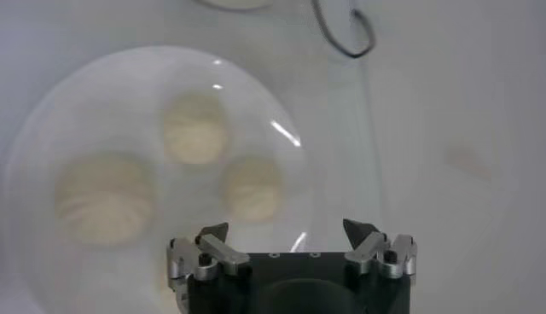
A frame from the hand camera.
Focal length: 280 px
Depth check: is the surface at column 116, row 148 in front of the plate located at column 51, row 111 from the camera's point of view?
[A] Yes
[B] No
[B] No

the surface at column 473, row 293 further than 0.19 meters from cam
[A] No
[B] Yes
[B] Yes

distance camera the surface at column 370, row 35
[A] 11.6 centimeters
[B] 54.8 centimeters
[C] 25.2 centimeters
[B] 54.8 centimeters

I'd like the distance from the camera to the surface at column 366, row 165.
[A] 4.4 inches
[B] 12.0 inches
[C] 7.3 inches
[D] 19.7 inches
[D] 19.7 inches

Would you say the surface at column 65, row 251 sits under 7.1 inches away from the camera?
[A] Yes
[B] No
[B] No

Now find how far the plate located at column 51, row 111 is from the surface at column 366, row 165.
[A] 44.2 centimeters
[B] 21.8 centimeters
[A] 44.2 centimeters

